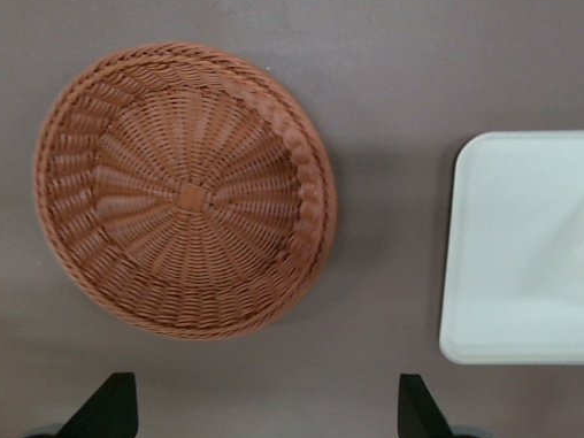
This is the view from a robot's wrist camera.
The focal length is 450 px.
Tell me the distance between the camera and the tray @ (508, 254). (Unit: millimetres) No need to be exact.
478 millimetres.
How far are point (578, 275) and point (569, 262) from each other? (Unit: millimetres) No need to be exact.
20 millimetres.
What's the camera depth reading for point (28, 201)? (Unit: millimetres) No need to be exact.
499 millimetres.
At what distance from the camera does point (223, 182) appear? (Unit: millimetres) No need to be exact.
463 millimetres.
Determine the distance from point (223, 182) to the tray @ (508, 254). (Unit: millimetres) No need to be exact.
317 millimetres.
How far away from the viewer does point (569, 262) sit? (Unit: millimetres) No need to be exact.
477 millimetres.
What depth would a depth sensor at the camera report for point (524, 122)? (Unit: millimetres) No need to be exact.
438 millimetres.
